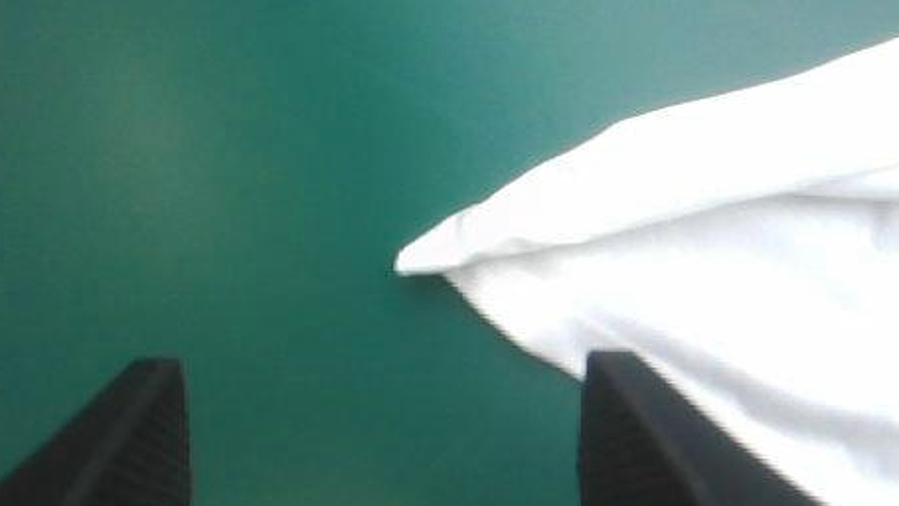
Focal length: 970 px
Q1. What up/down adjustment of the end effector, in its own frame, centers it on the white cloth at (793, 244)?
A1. Down by 66 mm

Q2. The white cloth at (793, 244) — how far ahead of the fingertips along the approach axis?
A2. 190 mm

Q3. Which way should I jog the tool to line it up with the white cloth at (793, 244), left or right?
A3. Right

